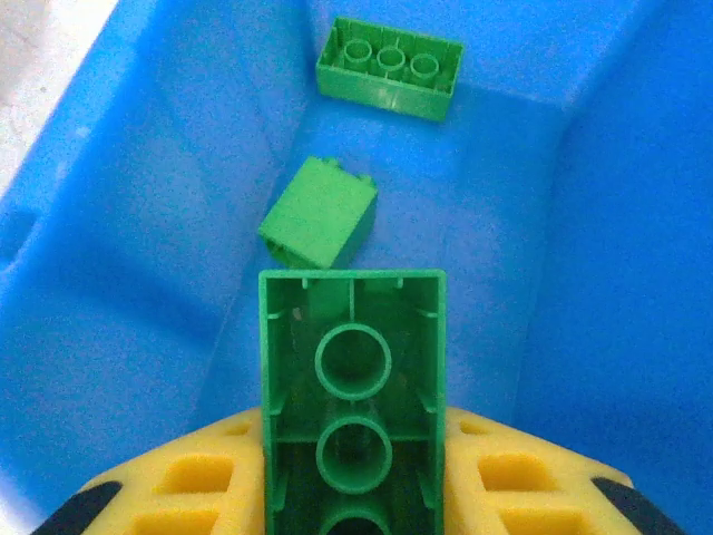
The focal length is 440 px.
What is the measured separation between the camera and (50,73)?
0.231 meters

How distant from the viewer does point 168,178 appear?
0.123 meters

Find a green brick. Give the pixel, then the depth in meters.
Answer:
[353, 380], 0.078 meters

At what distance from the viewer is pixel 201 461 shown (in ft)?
0.230

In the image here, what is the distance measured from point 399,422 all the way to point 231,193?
114 millimetres

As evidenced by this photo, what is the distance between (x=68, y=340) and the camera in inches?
4.01

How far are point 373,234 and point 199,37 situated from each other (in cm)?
10.6

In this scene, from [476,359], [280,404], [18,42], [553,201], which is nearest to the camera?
[280,404]

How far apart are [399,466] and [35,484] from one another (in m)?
0.088

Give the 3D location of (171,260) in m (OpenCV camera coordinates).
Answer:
(-0.056, -0.003, 0.135)

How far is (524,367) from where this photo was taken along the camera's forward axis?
17.6 cm

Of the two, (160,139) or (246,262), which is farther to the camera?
(246,262)

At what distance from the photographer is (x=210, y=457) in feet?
0.230

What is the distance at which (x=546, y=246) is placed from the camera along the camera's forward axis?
0.194 metres

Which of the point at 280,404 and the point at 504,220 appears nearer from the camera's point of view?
the point at 280,404

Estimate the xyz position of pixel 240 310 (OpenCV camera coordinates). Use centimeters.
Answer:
(-4.7, 1.8, 18.7)

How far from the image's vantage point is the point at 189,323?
0.158 m

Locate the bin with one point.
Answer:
(607,280)

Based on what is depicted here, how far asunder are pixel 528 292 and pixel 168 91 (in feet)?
0.511
